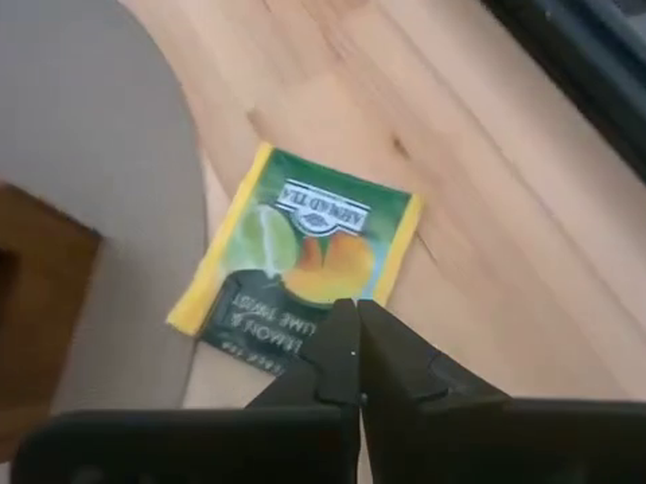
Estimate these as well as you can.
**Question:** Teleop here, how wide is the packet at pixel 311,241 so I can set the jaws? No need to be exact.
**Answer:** About 6 cm.

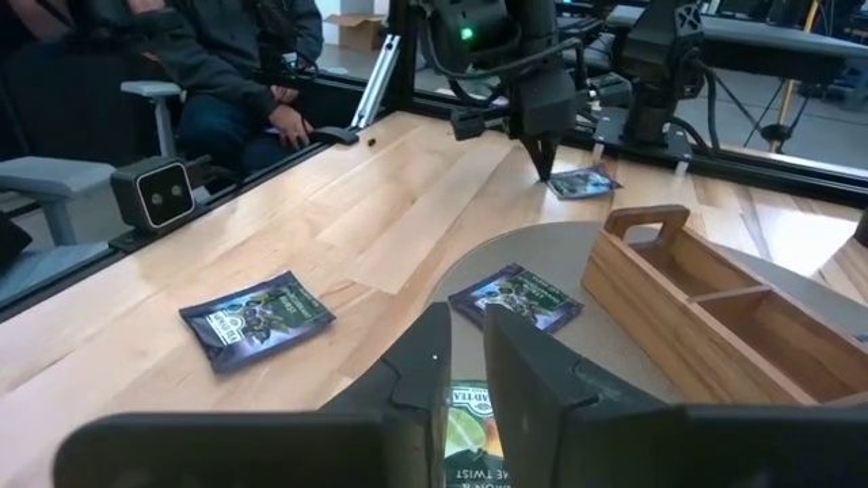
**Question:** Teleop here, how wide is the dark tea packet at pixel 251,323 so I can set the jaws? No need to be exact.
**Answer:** About 7 cm.

